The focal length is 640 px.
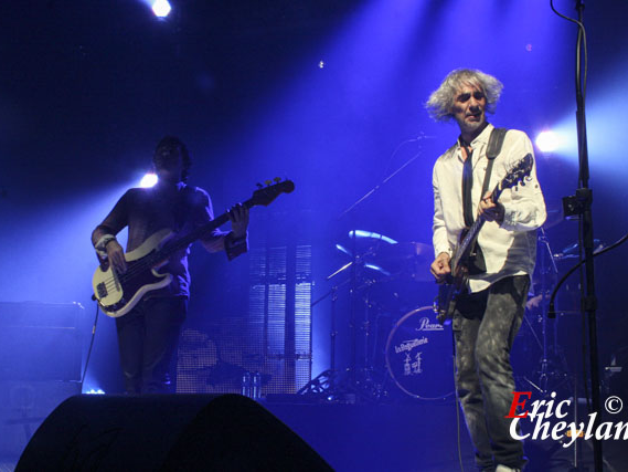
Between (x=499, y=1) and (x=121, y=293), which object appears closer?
(x=121, y=293)

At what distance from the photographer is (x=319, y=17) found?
7332mm

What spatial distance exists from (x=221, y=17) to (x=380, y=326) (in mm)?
3933

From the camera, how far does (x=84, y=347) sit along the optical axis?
22.2ft

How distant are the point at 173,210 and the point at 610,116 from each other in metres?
5.10

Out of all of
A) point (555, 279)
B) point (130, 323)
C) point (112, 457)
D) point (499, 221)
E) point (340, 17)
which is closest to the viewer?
point (112, 457)

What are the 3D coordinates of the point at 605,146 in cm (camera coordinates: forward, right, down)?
(708, 322, -99)

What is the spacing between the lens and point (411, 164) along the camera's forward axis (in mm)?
8083

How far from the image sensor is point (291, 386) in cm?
653

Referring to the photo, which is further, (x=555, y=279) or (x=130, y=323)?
(x=555, y=279)

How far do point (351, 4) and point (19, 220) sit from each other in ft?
14.4

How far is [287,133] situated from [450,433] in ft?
14.4

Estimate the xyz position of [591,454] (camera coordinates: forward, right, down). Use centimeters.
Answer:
(424, 183, 145)

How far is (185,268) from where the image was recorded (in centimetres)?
410

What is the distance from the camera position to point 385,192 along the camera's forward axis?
822 cm

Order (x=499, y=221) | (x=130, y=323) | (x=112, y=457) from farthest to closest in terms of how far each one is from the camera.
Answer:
(x=130, y=323)
(x=499, y=221)
(x=112, y=457)

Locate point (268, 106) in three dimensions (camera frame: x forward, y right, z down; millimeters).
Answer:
(7845, -555, -1583)

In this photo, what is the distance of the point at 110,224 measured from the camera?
4.23m

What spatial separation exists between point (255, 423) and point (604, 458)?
11.8 feet

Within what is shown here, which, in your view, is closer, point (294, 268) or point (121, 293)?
point (121, 293)

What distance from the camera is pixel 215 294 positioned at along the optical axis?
6757 mm

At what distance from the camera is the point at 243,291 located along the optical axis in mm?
6766

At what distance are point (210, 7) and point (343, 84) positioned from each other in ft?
5.90
